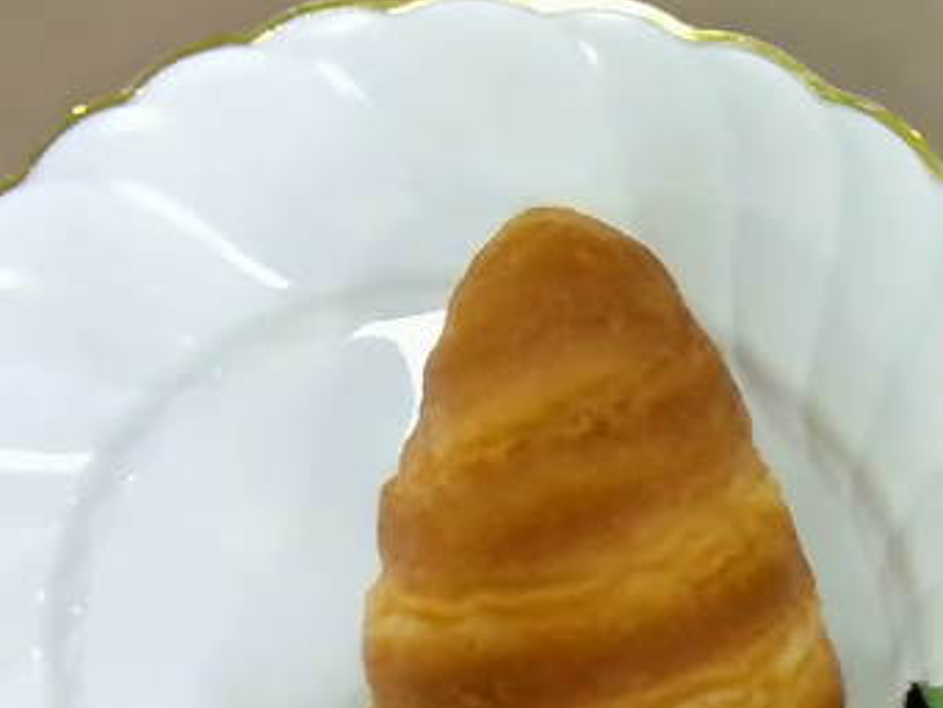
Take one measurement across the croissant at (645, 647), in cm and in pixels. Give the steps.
Physical size ≈ 6.0 cm
Opposite edges: (371, 687), (820, 622)
Size in pixels = sqrt((820 - 371)^2 + (687 - 622)^2) = 454 px
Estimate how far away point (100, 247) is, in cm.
12.9
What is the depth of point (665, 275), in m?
0.13
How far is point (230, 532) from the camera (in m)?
0.15
